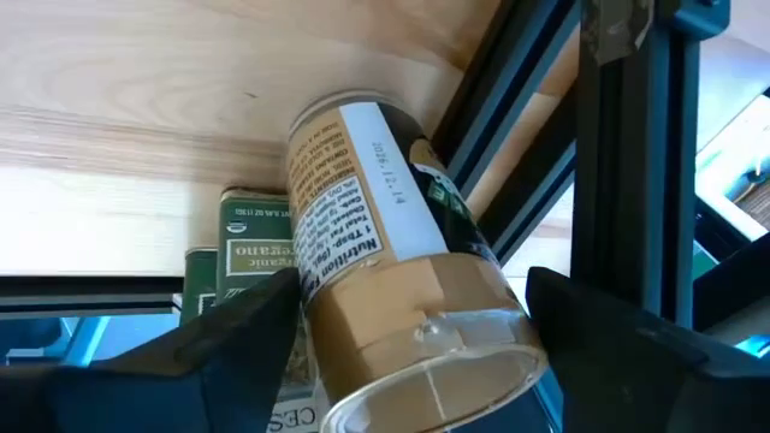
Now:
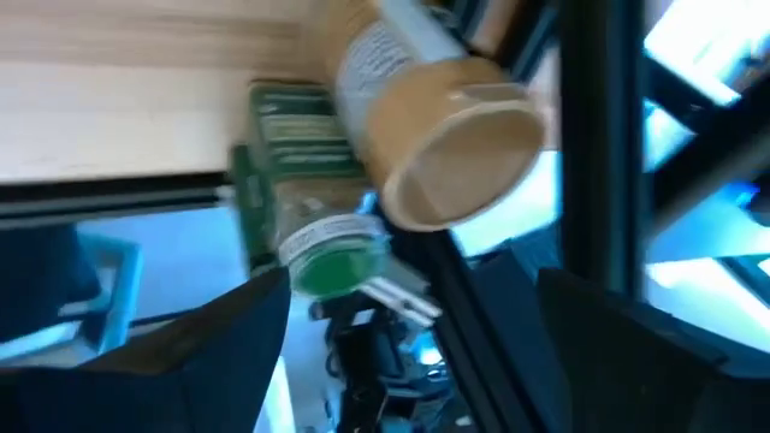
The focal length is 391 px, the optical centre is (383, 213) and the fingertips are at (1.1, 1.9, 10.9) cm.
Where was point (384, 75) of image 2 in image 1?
[346, 256]
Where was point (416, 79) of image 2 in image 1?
[379, 287]
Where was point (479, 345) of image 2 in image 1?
out of view
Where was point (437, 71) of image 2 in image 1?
[406, 277]
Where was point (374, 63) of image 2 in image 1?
[337, 235]
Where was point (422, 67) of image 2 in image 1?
[389, 268]
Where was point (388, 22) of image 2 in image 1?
[362, 181]
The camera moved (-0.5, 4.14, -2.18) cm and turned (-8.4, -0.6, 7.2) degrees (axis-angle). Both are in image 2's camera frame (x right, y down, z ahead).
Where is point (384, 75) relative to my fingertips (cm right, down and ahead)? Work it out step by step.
Match in image 1: (346, 256)
Lens distortion: small
With the camera's turn undone = (346, 256) rotated by (8.4, 0.6, -7.2) degrees = (352, 203)
Shift in y = 203 - 75 = 128 px
Pixels from centre = 203 - 213 = -10 px
Depth = (focal length * move down - pixels from centre * move ahead) / shift = (391 * 4.14 - (-10) * (-2.18)) / 128 = (1618.74 - 21.8) / 128 = 1596.94 / 128 = 12.5 cm
Right of the camera = (x - centre x) * depth / focal length = (384 - 383) * 12.5 / 391 = 0.0 cm
Down from the camera = (y - centre y) * depth / focal length = (75 - 213) * 12.5 / 391 = -4.4 cm
Offset = (right, down, depth) - fingertips = (0.0, -4.4, 12.5) - (1.1, 1.9, 10.9) = (-1.1, -6.3, 1.6) cm
Would closing now pinch that exact spot? no
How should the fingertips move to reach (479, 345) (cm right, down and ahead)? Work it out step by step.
Match in image 1: out of view, so can't triangulate
Depth by eye ~ 18.7 cm
Right of the camera = (x - centre x) * depth / focal length = (479 - 383) * 18.7 / 391 = 4.6 cm
Down from the camera = (y - centre y) * depth / focal length = (345 - 213) * 18.7 / 391 = 6.3 cm
Offset = (right, down, depth) - fingertips = (4.6, 6.3, 18.7) - (1.1, 1.9, 10.9) = (3.5, 4.4, 7.8) cm
Would closing now pinch that exact spot? no
